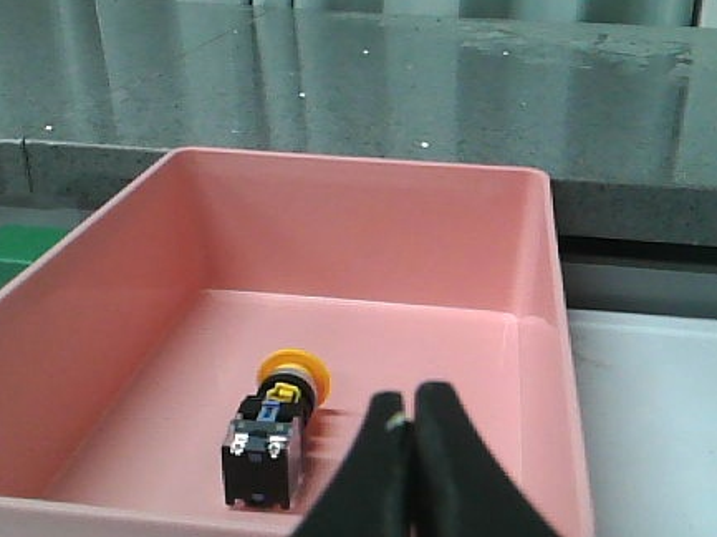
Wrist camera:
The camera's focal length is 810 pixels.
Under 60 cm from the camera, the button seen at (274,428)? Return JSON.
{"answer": true}
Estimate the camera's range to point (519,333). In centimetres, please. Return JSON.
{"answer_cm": 49.9}
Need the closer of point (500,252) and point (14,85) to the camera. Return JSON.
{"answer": "point (500,252)"}
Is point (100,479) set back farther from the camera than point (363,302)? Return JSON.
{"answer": false}
